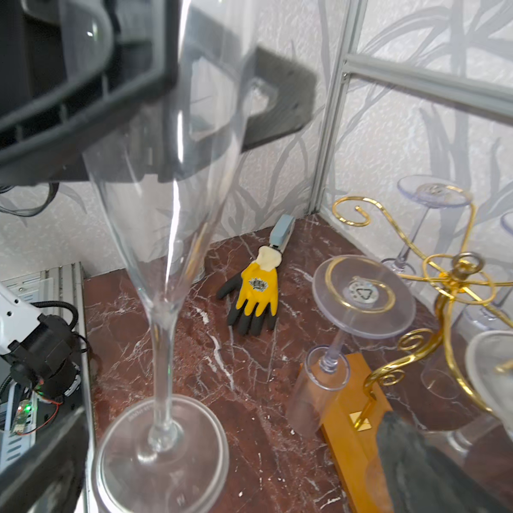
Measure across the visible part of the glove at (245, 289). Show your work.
True size ~ 12.8 cm
Endpoints: (221, 287), (278, 292)
Size in the image = sqrt((278 - 221)**2 + (292 - 287)**2) = 57 px
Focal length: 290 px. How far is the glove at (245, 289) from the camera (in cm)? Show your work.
Distance from the camera = focal length * true size / size in the image = 290 * 12.8 / 57 = 65.1 cm
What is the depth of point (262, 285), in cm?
65.6
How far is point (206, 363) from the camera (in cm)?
54.8
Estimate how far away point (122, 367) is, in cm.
54.4
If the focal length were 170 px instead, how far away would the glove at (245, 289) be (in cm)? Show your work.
Distance from the camera = focal length * true size / size in the image = 170 * 12.8 / 57 = 38.2 cm
